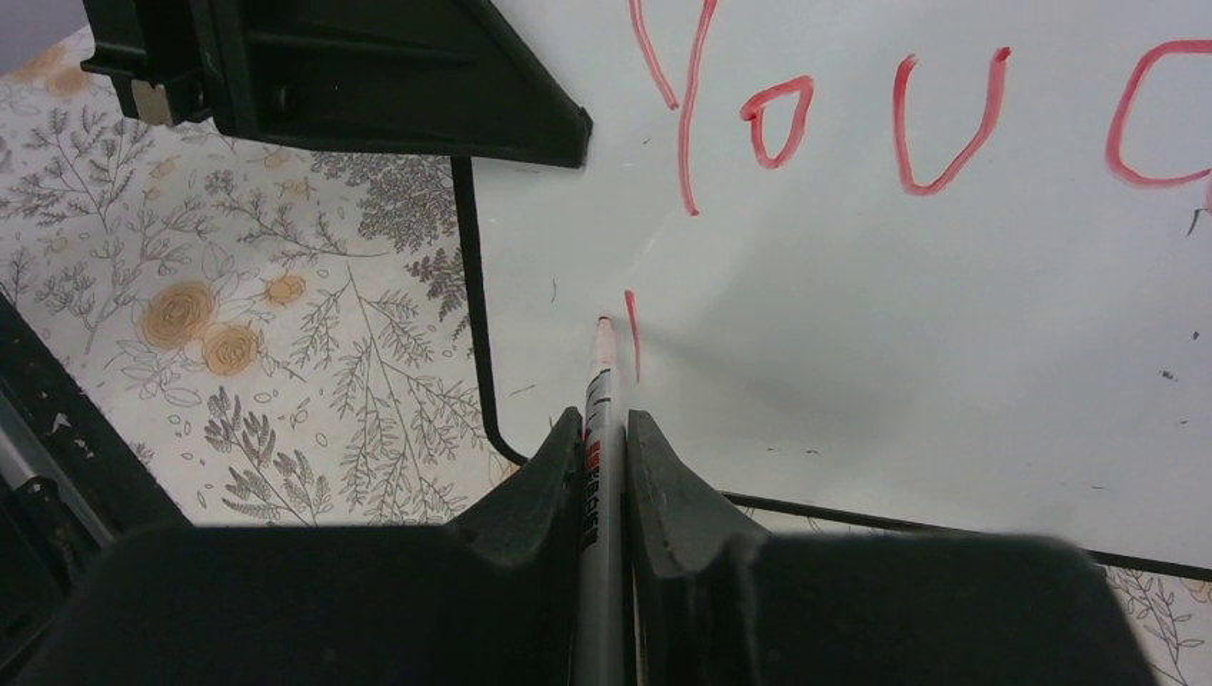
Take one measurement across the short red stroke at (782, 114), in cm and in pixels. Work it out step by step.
Actual size ≈ 1.7 cm
Endpoints: (772, 86), (795, 150)
Size in pixels = sqrt((795 - 772)^2 + (150 - 86)^2) = 68 px
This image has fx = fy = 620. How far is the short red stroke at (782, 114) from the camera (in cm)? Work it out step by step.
Depth = focal length * actual size / size in pixels = 620 * 1.7 / 68 = 15.5 cm
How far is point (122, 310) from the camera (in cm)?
31.7
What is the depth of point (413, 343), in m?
0.298
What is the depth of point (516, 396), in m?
0.226
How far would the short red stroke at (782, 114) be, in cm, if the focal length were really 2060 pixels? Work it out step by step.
Depth = focal length * actual size / size in pixels = 2060 * 1.7 / 68 = 51.5 cm
